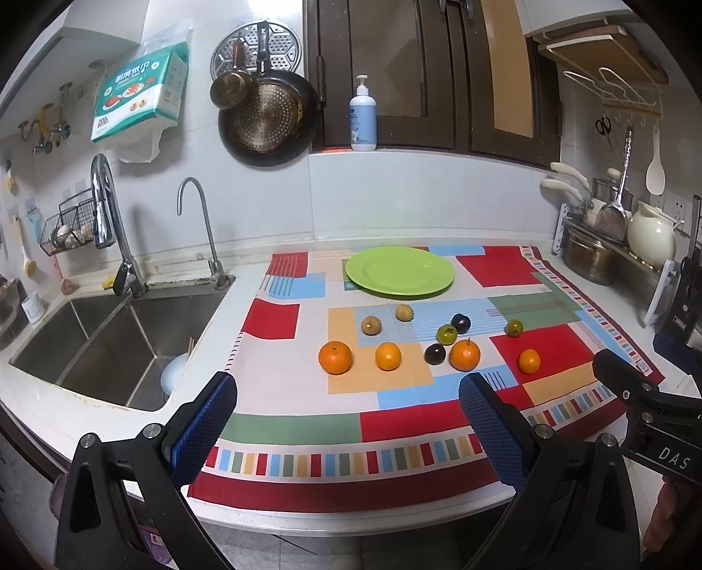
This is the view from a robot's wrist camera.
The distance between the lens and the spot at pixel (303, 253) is 0.619 m.
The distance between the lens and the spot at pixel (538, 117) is 0.513 m.
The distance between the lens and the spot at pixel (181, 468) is 0.057 m.
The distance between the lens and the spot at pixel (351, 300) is 0.467 m.
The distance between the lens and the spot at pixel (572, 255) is 0.541 m.
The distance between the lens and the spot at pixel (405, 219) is 0.614 m.
